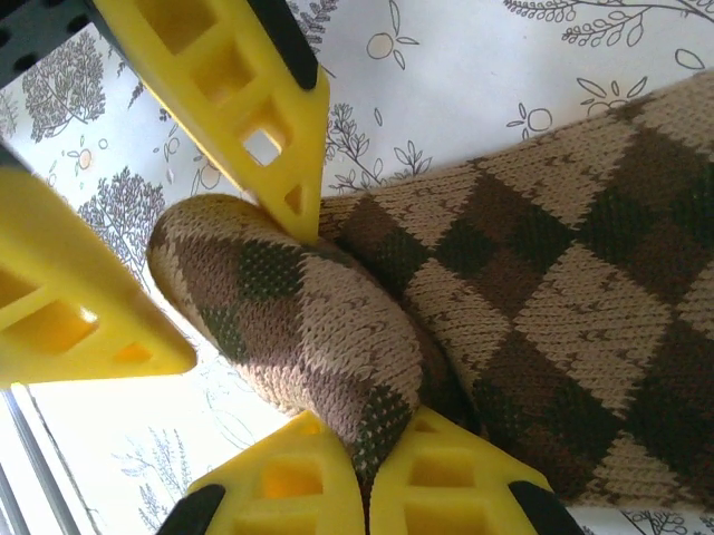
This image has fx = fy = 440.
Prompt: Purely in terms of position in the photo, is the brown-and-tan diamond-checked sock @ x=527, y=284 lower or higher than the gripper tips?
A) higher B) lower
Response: A

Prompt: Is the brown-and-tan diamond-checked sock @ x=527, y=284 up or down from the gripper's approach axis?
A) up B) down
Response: A

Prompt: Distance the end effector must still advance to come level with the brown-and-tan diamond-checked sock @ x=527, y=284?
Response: 0.5 in

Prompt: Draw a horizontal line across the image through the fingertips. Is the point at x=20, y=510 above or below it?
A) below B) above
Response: A

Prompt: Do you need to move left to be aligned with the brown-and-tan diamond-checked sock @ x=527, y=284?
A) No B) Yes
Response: A

